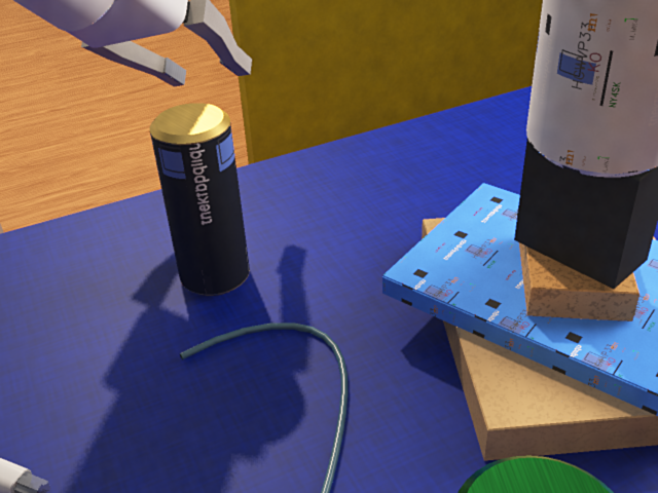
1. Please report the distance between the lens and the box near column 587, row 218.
44.6cm
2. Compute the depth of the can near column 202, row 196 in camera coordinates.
51.1cm
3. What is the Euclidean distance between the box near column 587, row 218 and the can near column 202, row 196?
24.4cm
